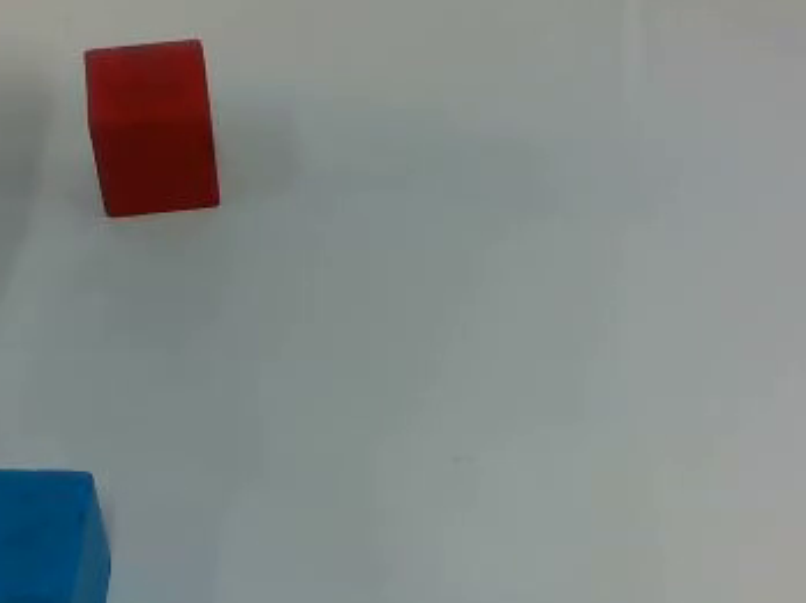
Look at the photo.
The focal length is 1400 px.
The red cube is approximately 4.7 cm in width.
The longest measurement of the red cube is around 6.7 cm.
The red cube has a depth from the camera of 55.0 cm.
